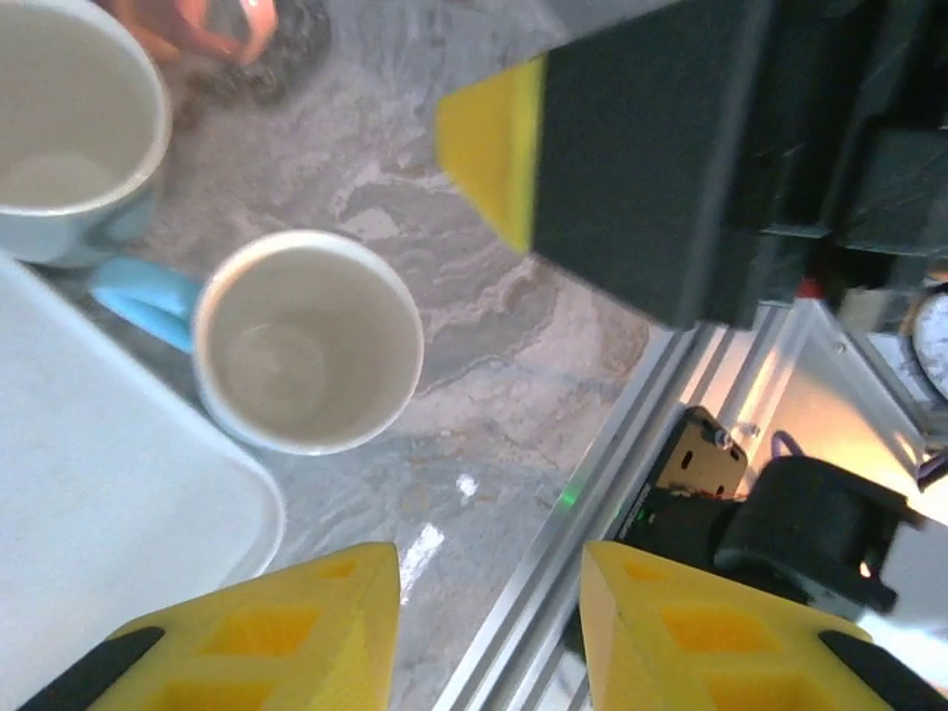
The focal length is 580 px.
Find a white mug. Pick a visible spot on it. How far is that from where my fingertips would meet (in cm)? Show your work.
Where the fingertips would meet: at (489, 574), depth ≈ 9.3 cm
White mug: at (301, 334), depth ≈ 31.1 cm
Forward = object depth - fingertip depth = 31.1 - 9.3 = 21.8 cm
Right of the fingertips ≈ -9.8 cm
Down from the fingertips ≈ -4.7 cm
Distance = √(forward² + right² + down²) = √(21.8² + (-9.8)² + (-4.7)²) = 24.4 cm
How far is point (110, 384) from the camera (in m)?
0.264
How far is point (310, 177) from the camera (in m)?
0.329
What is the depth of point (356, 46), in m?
0.355
